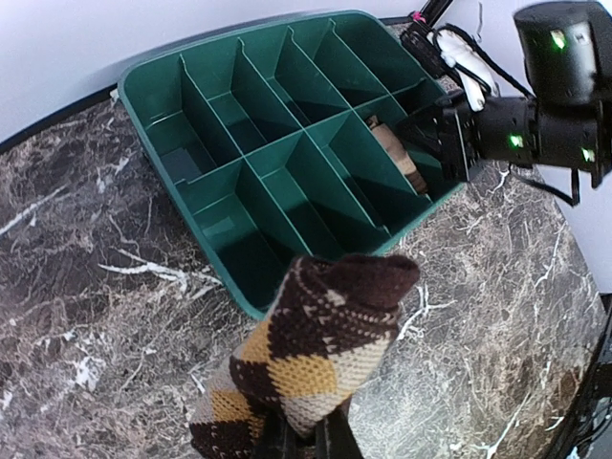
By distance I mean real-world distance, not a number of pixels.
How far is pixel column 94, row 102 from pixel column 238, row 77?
6.4 in.
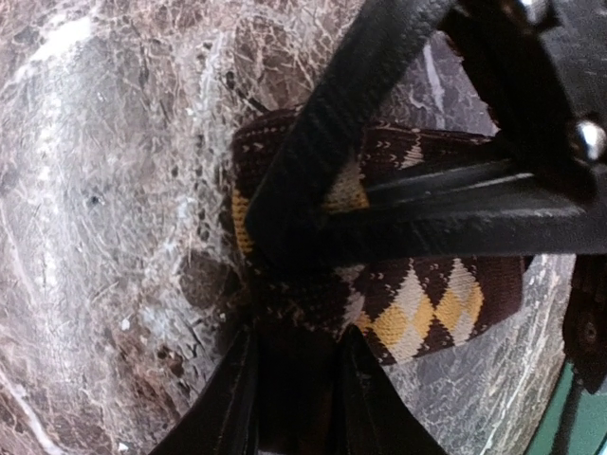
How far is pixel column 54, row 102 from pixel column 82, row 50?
0.6 in.
